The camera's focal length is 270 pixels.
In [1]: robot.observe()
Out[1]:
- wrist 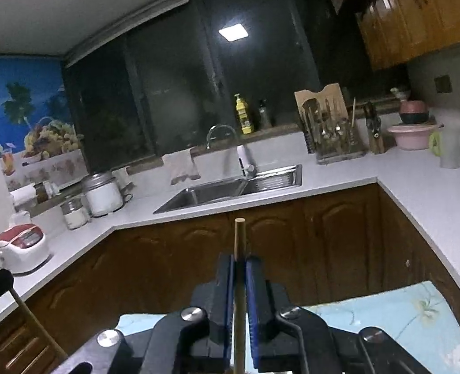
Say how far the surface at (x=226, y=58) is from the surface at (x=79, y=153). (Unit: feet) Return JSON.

{"answer_ft": 4.9}

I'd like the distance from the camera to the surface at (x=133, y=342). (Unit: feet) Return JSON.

{"answer_ft": 0.2}

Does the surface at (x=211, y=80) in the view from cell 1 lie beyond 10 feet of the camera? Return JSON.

{"answer": false}

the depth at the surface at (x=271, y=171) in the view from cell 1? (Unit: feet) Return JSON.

{"answer_ft": 5.4}

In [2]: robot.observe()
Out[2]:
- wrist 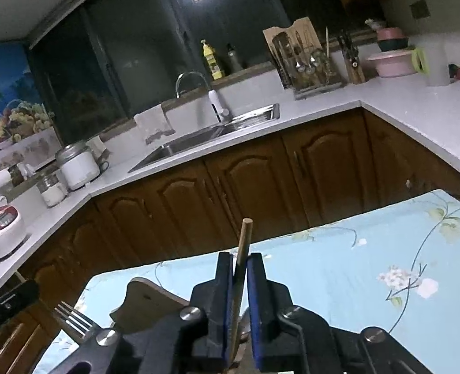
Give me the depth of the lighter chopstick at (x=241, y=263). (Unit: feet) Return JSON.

{"answer_ft": 0.4}

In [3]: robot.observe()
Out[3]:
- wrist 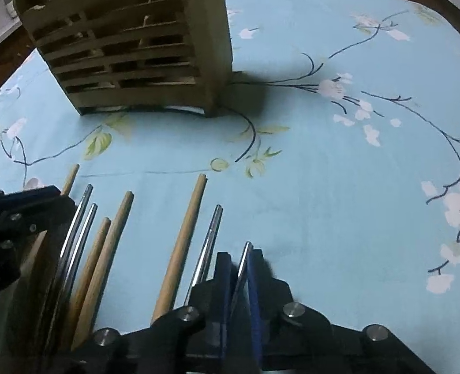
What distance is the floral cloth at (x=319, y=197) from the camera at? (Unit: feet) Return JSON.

{"answer_ft": 0.5}

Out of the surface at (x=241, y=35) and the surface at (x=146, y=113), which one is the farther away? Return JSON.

{"answer": "surface at (x=241, y=35)"}

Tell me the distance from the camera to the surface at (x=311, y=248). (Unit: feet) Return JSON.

{"answer_ft": 0.4}

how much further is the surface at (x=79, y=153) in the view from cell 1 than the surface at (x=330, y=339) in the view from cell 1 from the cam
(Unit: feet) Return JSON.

{"answer_ft": 6.9}

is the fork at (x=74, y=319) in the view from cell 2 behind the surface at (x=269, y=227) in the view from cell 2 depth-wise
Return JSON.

{"answer": false}

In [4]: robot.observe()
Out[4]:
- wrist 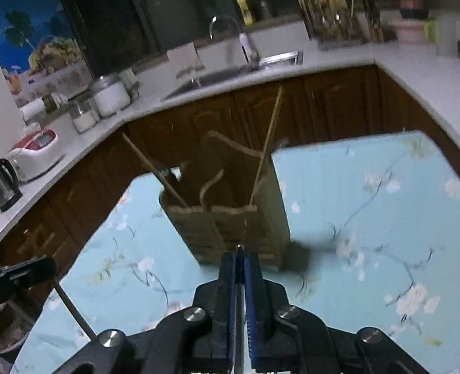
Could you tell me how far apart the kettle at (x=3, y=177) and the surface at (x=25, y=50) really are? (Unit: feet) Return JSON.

{"answer_ft": 4.0}

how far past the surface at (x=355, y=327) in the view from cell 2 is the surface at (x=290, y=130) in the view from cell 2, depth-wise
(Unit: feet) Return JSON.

{"answer_ft": 2.7}

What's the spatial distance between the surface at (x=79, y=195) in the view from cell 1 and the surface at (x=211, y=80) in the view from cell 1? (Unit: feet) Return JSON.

{"answer_ft": 4.2}

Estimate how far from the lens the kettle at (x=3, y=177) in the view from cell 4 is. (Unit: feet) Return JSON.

{"answer_ft": 3.1}

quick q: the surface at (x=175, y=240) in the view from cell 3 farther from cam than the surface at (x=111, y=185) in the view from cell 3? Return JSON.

{"answer": false}

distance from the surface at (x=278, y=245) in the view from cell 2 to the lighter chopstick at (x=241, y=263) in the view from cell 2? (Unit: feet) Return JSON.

{"answer_ft": 1.2}

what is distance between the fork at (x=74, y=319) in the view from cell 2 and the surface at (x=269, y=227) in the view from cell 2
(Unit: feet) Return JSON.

{"answer_ft": 3.8}

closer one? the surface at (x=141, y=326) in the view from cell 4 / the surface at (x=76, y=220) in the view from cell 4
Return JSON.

{"answer": "surface at (x=141, y=326) in the view from cell 4"}

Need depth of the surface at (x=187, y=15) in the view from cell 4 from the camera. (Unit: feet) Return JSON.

{"answer_ft": 5.7}

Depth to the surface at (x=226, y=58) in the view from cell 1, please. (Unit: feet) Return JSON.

{"answer_ft": 5.8}

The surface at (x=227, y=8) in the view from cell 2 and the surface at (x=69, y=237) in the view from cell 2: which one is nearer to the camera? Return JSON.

{"answer": "surface at (x=69, y=237) in the view from cell 2"}

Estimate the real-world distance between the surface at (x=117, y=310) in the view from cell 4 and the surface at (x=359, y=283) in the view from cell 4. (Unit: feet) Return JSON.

{"answer_ft": 1.2}

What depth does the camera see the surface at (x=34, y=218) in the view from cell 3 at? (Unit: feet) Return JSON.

{"answer_ft": 0.4}

